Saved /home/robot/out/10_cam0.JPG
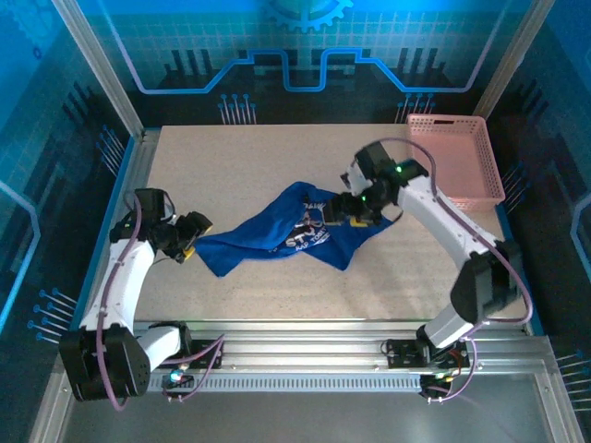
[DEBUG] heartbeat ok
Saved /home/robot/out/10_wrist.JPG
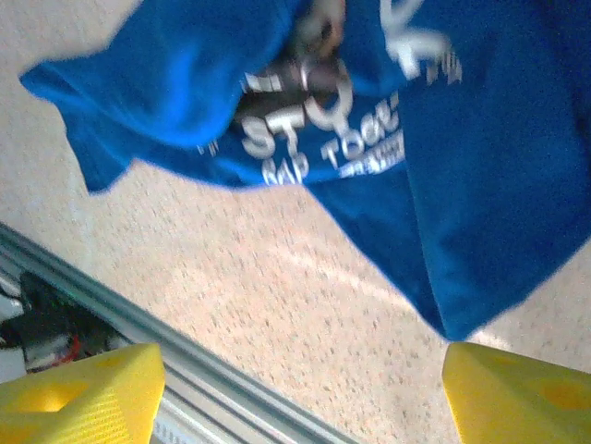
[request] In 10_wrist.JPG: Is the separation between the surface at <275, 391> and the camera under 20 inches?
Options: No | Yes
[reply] Yes
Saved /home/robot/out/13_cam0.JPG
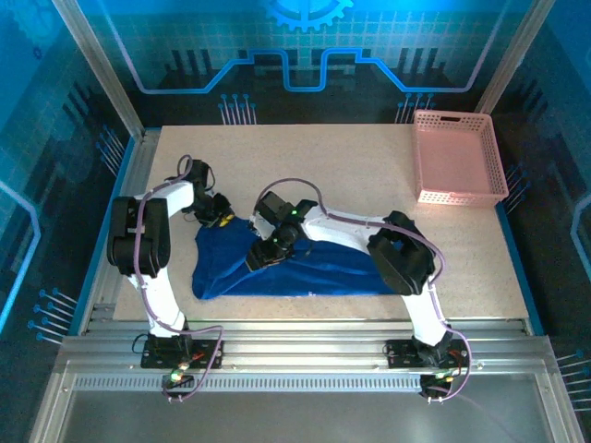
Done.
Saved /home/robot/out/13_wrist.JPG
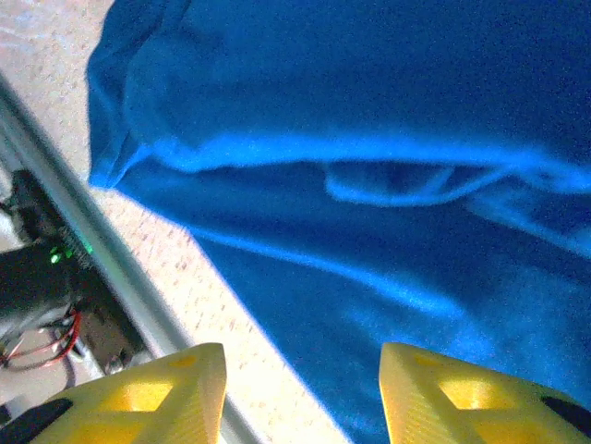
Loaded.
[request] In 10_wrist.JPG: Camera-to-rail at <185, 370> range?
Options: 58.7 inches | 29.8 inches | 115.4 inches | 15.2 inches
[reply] 15.2 inches
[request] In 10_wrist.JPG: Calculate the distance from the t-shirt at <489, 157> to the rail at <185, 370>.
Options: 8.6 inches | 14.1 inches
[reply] 14.1 inches
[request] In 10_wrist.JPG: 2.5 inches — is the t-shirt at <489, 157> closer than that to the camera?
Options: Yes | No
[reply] No
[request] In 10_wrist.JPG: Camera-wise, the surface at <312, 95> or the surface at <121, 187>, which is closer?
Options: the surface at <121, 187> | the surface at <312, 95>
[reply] the surface at <312, 95>
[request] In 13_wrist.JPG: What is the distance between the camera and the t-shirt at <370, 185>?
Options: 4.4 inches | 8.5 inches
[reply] 4.4 inches
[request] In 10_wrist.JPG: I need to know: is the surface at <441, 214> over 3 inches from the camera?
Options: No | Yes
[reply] Yes
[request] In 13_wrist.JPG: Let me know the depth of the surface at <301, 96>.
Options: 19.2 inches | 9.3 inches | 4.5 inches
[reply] 4.5 inches
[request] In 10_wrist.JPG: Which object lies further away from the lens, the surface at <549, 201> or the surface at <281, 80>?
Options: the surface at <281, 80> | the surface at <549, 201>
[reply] the surface at <281, 80>
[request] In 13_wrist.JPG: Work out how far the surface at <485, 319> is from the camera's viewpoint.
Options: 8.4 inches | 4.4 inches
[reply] 4.4 inches
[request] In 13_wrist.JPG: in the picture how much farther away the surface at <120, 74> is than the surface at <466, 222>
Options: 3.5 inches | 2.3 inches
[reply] 2.3 inches
